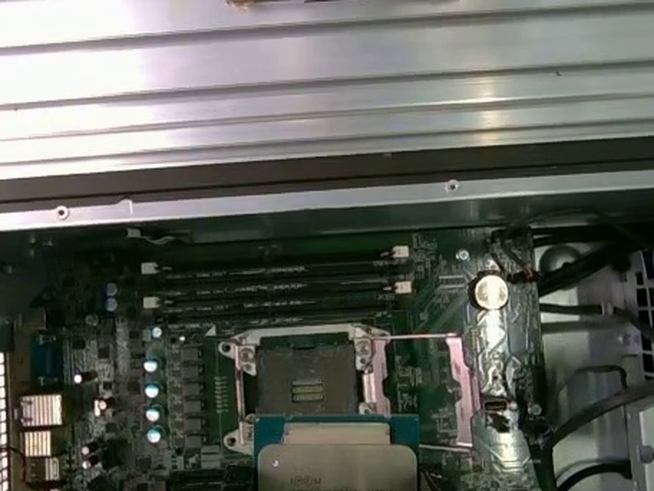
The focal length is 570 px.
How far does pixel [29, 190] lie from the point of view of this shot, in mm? about 195 mm
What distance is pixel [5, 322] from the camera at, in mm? about 272 mm
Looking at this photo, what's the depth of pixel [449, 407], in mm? about 338 mm
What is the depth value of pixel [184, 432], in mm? about 329 mm
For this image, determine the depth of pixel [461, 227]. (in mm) about 353 mm
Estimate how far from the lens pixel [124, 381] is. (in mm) about 335 mm
